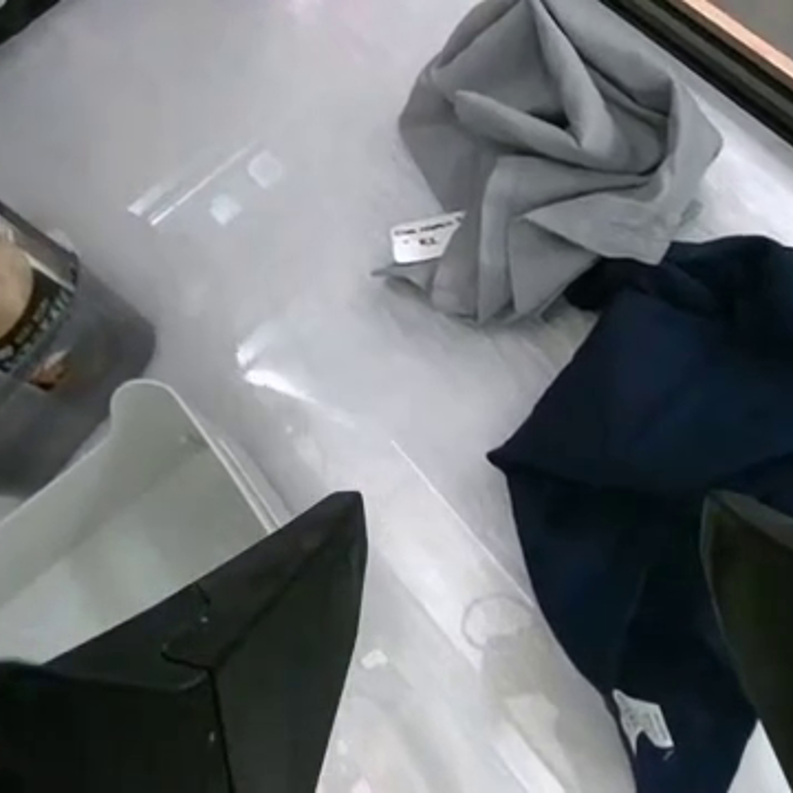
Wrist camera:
To aim the arm at the tray at (87, 540), jog it 21.9 centimetres to the left and 15.0 centimetres down.
Distance from the fingertips to the crumpled light grey cloth at (549, 142): 27.4 centimetres.
The side offset from the fingertips to the crumpled navy cloth at (791, 443) works out to 11.8 centimetres to the right.
Along the gripper's pointing direction, the crumpled navy cloth at (791, 443) lies ahead of the fingertips by 16.9 centimetres.
